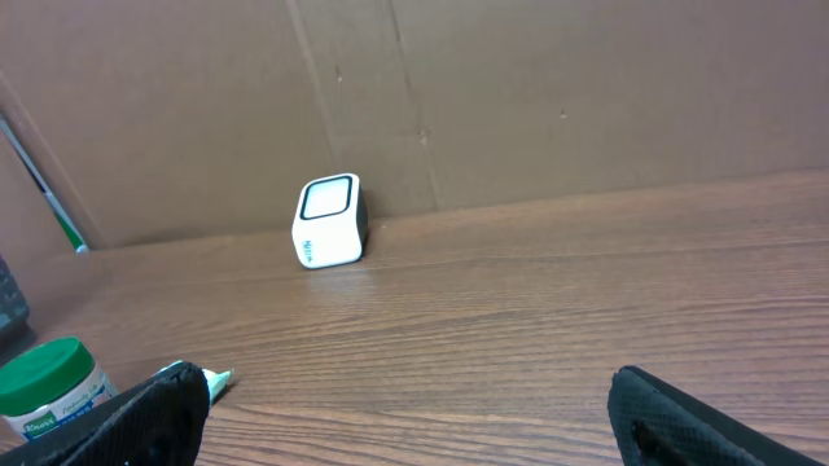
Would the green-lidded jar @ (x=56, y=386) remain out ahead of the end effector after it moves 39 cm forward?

Nope

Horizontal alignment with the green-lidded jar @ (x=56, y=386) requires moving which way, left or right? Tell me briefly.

To bring the tool in line with the green-lidded jar @ (x=56, y=386), nudge it left.

